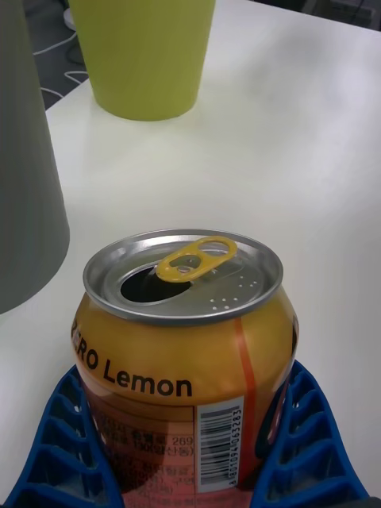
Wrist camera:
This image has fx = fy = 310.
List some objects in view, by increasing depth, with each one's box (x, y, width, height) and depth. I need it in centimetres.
1. gray cup: [0, 0, 69, 313], 23.2 cm
2. green cup: [70, 0, 145, 121], 36.4 cm

